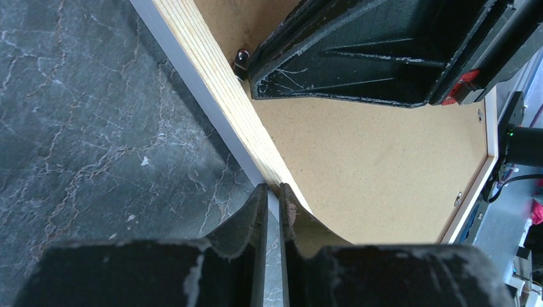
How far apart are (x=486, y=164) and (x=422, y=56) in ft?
1.275

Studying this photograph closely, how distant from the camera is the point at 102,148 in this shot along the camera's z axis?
11.3 cm

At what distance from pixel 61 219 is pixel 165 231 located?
0.140 feet

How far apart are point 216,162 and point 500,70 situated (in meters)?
0.130

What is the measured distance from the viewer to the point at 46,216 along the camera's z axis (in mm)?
105

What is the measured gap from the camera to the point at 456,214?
36.1 cm

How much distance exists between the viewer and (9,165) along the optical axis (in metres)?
0.096

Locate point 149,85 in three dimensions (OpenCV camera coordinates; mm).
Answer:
(-55, -30, 120)

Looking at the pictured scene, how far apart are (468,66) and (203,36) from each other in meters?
0.105

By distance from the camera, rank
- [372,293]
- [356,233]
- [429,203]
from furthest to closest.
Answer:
[429,203], [356,233], [372,293]

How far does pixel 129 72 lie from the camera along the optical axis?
0.375 ft

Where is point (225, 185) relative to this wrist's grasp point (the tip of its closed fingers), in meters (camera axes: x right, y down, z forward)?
(-0.026, -0.001, 0.002)

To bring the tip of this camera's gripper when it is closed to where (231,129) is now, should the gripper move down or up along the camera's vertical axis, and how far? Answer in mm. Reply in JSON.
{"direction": "up", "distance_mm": 30}

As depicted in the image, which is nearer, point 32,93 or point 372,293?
point 372,293

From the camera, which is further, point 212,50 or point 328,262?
point 212,50

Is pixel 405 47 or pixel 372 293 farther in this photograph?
pixel 405 47

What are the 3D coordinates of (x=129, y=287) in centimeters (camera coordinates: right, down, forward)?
(-1.6, 1.5, 3.1)

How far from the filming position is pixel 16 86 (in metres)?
0.094

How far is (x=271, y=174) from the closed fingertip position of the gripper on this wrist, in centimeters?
1.0

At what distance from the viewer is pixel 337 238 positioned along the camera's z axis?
3.08 inches

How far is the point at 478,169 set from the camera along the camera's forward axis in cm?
39.1

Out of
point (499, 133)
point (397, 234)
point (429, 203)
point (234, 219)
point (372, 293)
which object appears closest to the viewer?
point (372, 293)

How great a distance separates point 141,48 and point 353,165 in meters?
0.154

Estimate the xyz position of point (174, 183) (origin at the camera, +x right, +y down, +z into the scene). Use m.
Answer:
(-0.049, 0.014, 0.134)

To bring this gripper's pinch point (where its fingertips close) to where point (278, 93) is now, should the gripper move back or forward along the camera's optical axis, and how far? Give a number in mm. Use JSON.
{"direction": "back", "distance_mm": 28}

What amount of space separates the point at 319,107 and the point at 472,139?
11.58 inches

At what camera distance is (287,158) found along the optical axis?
163 mm
